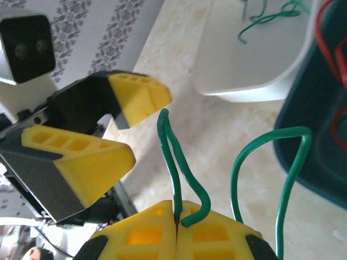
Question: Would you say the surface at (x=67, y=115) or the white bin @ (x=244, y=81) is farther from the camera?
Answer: white bin @ (x=244, y=81)

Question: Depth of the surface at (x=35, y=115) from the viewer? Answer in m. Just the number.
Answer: 0.162

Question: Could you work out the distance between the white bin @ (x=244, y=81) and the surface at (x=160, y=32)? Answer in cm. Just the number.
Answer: 36.8

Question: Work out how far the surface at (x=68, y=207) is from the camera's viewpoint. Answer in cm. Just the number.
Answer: 12.4

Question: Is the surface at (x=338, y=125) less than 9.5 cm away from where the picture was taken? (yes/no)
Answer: No

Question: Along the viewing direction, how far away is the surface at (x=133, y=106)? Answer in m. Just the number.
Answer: 0.213

